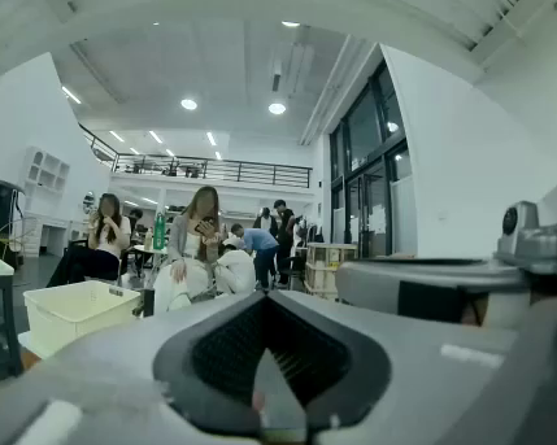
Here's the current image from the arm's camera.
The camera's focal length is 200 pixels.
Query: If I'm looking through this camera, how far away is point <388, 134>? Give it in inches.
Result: 123.3 inches
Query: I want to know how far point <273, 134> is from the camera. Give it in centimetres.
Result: 638.9 centimetres
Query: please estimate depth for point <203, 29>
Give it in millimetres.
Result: 2965 millimetres
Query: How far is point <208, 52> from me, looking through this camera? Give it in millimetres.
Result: 3617 millimetres
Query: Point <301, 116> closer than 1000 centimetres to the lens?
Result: yes
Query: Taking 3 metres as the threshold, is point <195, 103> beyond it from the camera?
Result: yes
